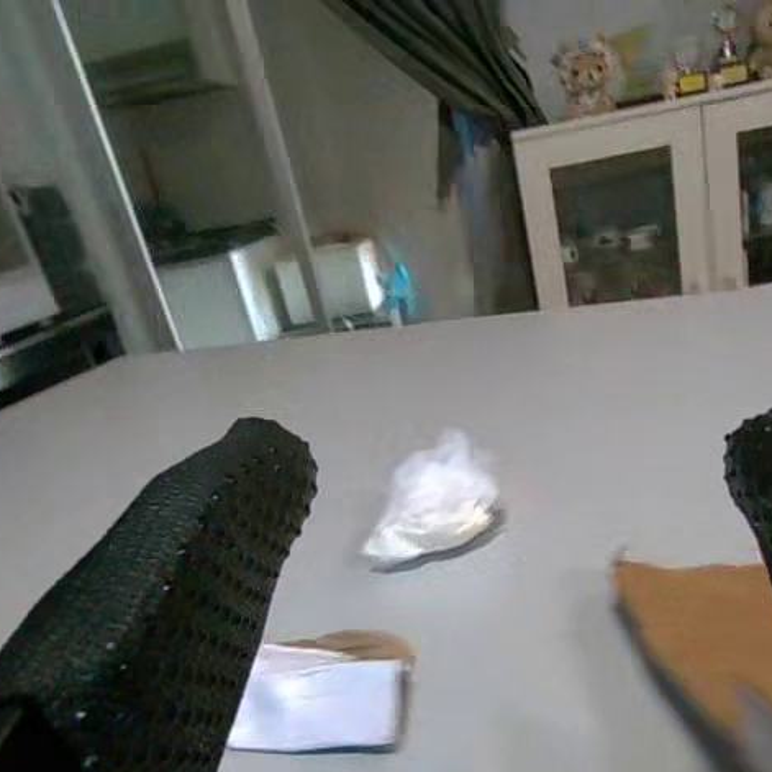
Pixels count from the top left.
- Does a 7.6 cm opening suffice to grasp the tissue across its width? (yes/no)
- Yes.
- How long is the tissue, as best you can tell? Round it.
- 7 cm.
